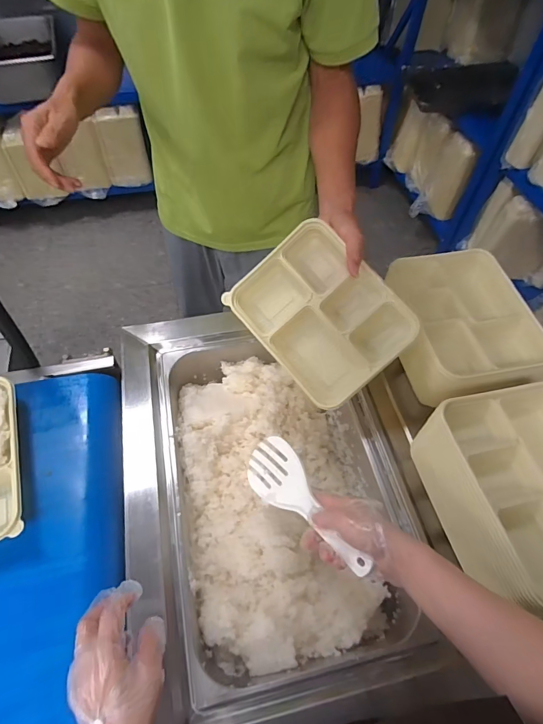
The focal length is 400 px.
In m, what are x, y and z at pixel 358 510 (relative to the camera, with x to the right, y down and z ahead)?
(0.096, 0.165, 0.444)

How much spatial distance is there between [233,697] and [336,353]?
46.5cm

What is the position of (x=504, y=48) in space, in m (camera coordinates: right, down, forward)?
(0.996, -1.345, 1.748)

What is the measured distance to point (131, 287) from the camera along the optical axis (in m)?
1.857

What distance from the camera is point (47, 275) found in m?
1.886

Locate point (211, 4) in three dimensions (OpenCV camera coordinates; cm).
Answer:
(-8.1, -48.0, 53.9)

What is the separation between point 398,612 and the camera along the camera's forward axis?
0.578 metres

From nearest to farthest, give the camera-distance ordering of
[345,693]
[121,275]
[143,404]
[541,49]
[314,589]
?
[345,693], [314,589], [143,404], [541,49], [121,275]

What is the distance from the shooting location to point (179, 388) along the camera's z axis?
2.456 ft

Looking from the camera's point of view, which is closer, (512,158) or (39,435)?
(39,435)

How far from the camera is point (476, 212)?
1.599 metres

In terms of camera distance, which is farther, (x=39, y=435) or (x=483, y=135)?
(x=483, y=135)

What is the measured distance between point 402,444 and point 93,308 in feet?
5.260

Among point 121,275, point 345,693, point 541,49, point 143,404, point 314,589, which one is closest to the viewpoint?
point 345,693

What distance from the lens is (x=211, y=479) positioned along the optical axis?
66.0 centimetres

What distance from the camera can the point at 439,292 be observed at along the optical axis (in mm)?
668

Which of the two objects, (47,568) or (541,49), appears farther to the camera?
(541,49)

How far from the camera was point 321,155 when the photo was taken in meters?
0.676

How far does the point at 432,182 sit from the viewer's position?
1.812 m

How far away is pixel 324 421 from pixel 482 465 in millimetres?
287

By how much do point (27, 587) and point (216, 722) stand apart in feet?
0.912

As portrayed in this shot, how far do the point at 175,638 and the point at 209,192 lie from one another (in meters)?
0.715

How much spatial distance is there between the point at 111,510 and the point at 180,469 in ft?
0.390
